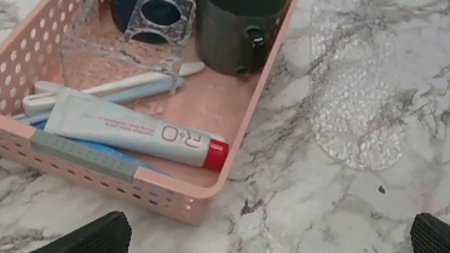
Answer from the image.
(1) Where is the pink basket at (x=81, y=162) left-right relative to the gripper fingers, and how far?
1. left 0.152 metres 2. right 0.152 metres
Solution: 1
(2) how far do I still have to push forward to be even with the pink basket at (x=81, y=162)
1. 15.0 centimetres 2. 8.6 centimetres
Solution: 1
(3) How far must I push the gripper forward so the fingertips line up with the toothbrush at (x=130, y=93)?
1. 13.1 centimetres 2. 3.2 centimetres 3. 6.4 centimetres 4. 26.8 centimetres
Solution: 4
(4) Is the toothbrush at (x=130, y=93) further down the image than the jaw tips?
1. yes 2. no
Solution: 2
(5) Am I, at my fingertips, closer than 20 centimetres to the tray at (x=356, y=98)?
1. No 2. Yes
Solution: 1
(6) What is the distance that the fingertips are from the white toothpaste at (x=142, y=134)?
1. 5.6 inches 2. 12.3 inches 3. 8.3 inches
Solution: 2
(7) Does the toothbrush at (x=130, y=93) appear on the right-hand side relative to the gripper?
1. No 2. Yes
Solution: 1
